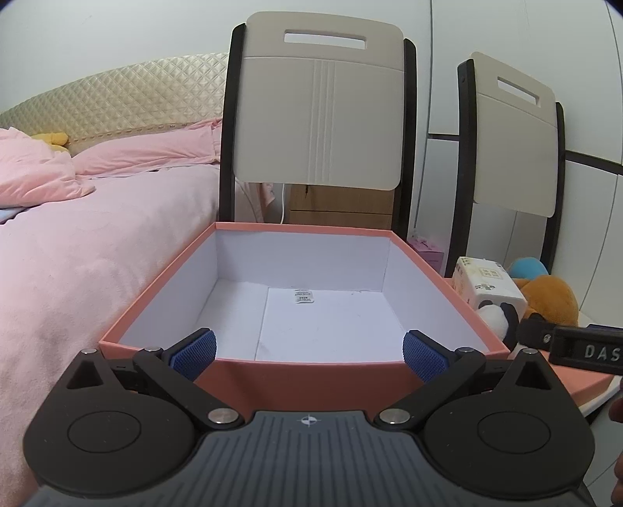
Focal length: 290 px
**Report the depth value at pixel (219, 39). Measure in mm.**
About 1032 millimeters

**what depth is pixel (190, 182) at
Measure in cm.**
About 51.5 centimeters

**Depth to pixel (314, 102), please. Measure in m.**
About 0.451 meters

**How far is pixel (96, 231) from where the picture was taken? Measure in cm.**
About 24.9 centimeters

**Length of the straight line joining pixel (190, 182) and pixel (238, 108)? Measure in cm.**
About 16.8 centimeters

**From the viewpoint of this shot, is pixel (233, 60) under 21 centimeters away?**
No

